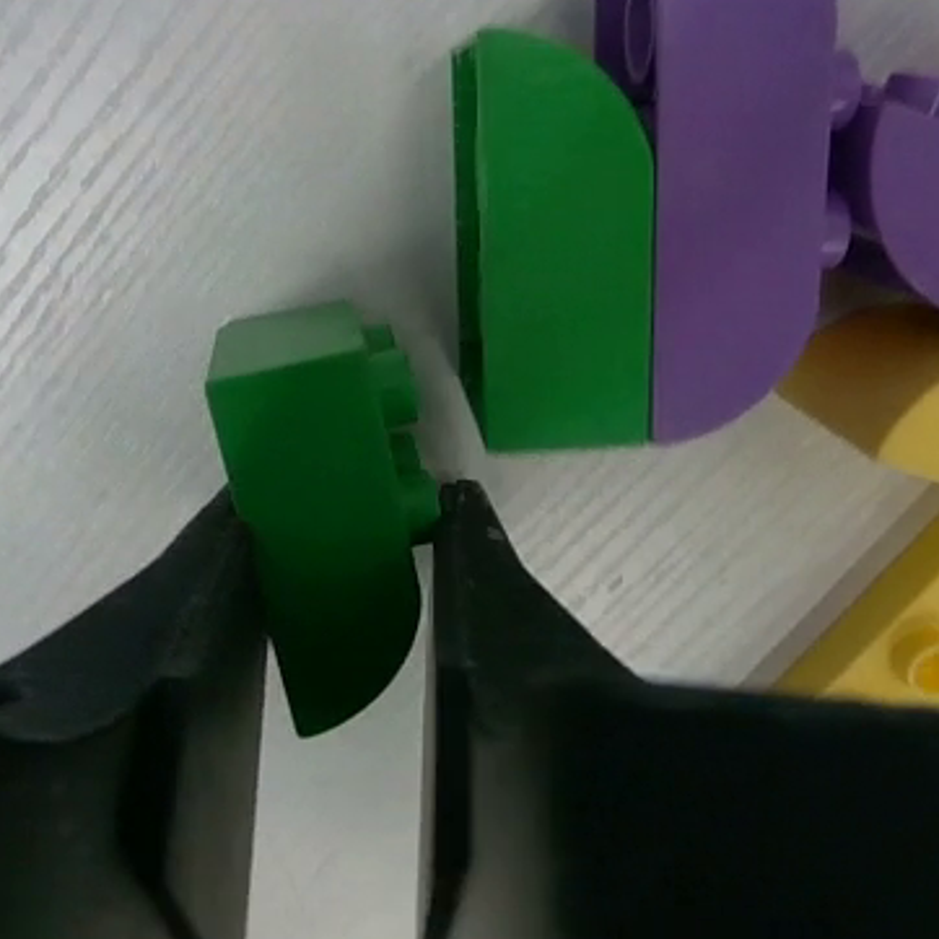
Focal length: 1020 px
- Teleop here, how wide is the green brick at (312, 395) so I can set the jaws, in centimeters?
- About 2.3 centimeters across.
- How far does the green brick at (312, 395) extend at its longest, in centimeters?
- Roughly 4.9 centimeters at its longest.
